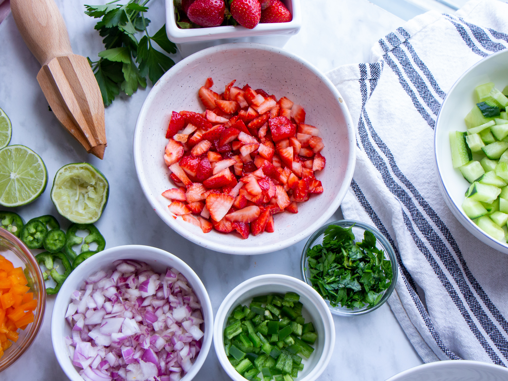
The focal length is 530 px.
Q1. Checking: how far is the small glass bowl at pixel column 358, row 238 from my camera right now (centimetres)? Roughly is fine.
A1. 43 centimetres

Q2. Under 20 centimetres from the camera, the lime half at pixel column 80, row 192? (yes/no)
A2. no

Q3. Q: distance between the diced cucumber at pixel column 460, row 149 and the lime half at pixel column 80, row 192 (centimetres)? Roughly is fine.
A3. 30 centimetres

